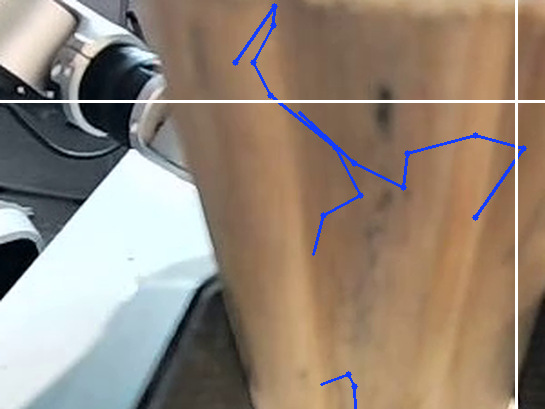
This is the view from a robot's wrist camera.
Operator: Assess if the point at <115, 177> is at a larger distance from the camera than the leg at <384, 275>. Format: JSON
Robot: {"answer": true}
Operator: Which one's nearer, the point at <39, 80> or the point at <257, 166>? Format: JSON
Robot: {"answer": "point at <257, 166>"}
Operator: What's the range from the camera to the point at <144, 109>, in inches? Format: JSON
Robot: {"answer_in": 13.0}
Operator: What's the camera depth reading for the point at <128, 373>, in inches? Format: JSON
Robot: {"answer_in": 2.5}
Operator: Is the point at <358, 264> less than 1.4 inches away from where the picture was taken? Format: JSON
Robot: {"answer": false}
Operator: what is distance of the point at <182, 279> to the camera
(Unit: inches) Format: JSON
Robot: {"answer_in": 3.0}
